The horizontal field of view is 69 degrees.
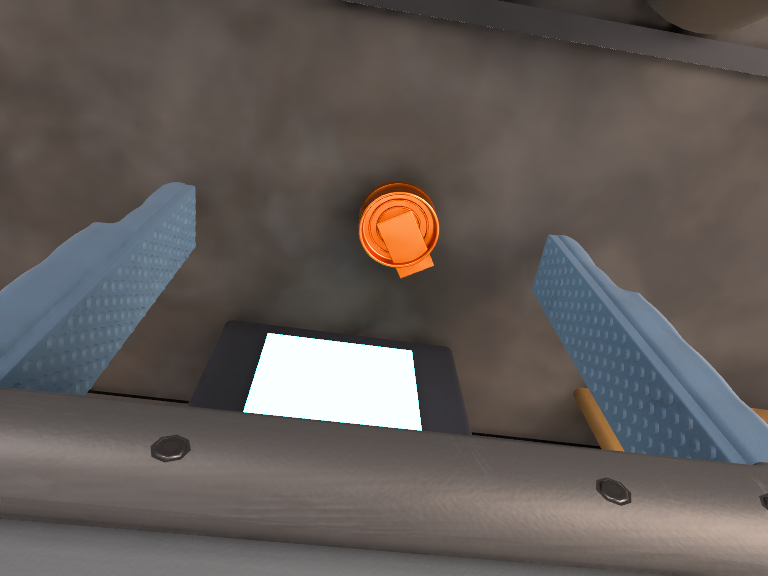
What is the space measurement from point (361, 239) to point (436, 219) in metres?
0.028

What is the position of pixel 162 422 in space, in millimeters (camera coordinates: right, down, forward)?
(-29, 18, 74)

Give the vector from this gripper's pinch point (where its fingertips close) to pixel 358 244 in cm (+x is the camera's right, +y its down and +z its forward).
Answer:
(-0.6, 0.0, 1.4)

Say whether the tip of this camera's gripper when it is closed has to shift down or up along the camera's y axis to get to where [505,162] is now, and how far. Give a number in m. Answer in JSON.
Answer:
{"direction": "up", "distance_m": 0.029}

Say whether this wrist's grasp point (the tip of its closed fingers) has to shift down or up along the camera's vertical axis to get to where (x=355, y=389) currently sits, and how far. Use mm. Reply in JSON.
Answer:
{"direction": "down", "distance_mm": 55}

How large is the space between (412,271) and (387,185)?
0.034 metres

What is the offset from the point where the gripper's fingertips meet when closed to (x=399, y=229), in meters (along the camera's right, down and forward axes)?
(0.010, -0.004, -0.003)

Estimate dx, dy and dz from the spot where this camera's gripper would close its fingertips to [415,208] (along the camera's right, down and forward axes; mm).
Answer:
(16, -11, -5)

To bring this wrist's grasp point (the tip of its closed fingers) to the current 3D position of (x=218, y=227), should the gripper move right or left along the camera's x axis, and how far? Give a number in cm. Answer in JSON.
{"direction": "left", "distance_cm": 6.0}

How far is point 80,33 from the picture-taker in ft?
0.608

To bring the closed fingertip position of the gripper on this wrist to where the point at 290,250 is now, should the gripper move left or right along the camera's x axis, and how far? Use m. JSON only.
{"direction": "left", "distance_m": 0.033}

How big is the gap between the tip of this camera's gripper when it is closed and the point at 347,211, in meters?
0.017

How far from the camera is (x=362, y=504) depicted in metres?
0.067

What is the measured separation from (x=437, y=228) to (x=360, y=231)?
0.092 ft

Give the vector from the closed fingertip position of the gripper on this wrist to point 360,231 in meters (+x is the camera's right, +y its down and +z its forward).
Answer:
(-0.004, -0.003, -0.005)

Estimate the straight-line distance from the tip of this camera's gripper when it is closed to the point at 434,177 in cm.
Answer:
3.4

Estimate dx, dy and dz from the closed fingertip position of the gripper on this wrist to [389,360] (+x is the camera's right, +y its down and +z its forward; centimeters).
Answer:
(0.7, 4.7, 1.6)

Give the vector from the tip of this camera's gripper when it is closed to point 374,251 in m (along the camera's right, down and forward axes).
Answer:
(0.001, 0.004, 0.002)

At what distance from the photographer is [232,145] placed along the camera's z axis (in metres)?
0.203

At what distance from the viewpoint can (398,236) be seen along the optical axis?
8.09 inches
